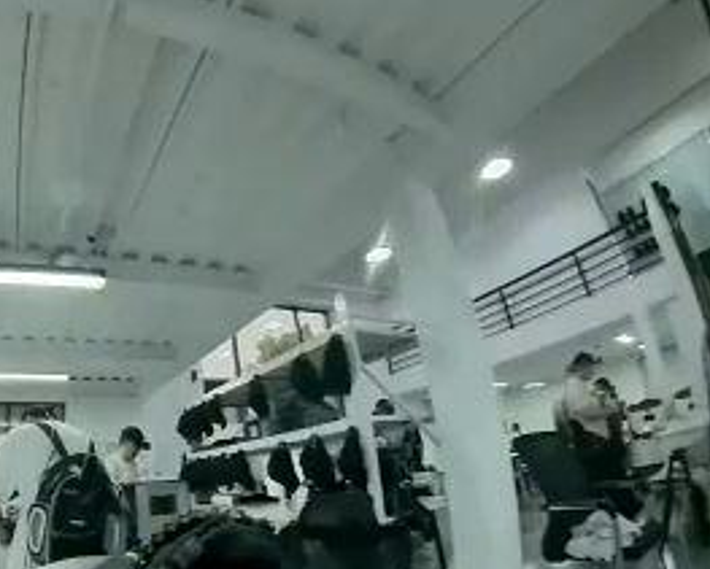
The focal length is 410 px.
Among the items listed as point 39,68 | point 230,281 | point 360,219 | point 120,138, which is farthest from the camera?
point 230,281

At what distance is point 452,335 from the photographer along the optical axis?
213.5cm

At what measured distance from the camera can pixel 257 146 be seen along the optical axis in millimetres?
2256

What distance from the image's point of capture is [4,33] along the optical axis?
1.103 m

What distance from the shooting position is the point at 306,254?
307.7cm

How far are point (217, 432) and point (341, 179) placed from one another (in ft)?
6.574

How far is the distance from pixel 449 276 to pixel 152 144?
166.7 cm

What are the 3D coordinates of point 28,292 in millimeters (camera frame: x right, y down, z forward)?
(-2679, -27, 2690)

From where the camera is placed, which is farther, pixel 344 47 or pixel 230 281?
pixel 230 281

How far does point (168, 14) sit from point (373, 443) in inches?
71.42

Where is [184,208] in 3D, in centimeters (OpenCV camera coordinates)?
(-104.3, -52.0, 249.8)

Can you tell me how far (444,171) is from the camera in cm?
255.6

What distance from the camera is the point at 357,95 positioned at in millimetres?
1906

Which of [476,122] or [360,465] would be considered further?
[476,122]

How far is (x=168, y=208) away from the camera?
2437mm

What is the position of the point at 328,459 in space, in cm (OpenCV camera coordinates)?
(-8.2, 80.7, 186.2)

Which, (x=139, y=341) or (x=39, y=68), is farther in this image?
(x=139, y=341)

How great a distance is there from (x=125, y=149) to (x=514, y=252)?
6539 millimetres

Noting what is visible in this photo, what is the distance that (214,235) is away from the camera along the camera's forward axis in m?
2.865

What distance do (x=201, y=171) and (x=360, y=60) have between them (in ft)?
3.382

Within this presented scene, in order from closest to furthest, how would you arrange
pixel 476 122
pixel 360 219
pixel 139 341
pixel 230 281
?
pixel 476 122
pixel 360 219
pixel 230 281
pixel 139 341

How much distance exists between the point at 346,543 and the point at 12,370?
13.825 feet

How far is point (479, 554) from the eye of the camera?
68.85 inches
